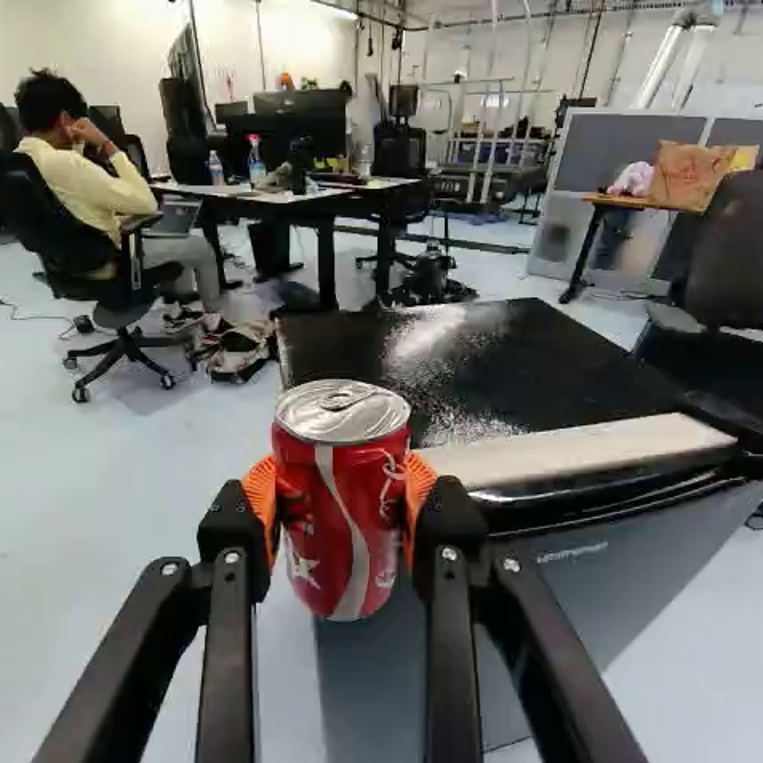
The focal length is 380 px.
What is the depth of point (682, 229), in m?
2.664
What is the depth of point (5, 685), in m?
0.857
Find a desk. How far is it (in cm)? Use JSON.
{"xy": [280, 202], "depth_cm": 173.4}
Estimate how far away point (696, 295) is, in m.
1.176
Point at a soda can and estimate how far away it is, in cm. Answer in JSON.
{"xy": [338, 530], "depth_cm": 15.9}
